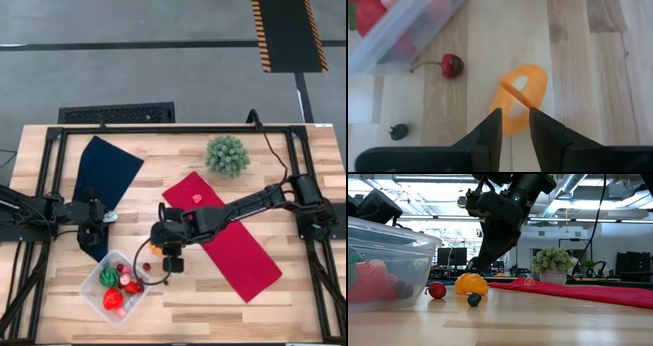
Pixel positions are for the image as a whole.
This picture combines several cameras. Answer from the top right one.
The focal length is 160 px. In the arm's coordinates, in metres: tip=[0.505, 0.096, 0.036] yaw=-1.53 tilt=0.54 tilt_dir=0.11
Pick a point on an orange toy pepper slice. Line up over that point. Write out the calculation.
Orange toy pepper slice: at (521, 93)
Where the gripper would land: (516, 113)
Error right in the image ≈ 0.005 m
Error up in the image ≈ 0.016 m
Image right, in the arm's axes = (cos(yaw), sin(yaw)) = (cos(-1.53), sin(-1.53)) = (0.041, -0.999)
Image up, in the arm's axes = (-sin(yaw), cos(yaw)) = (0.999, 0.041)
Move = error right * image right + error up * image up = 0.005 * (0.041, -0.999) + 0.016 * (0.999, 0.041) = (0.016, -0.004) m
New position = tip + move = (0.505, 0.096) + (0.016, -0.004) = (0.521, 0.092) m
Length of the move = sqrt(0.016^2 + (-0.004)^2) = 0.016 m
Already lined up (within 0.02 m)? 0.016 < 0.02, so yes
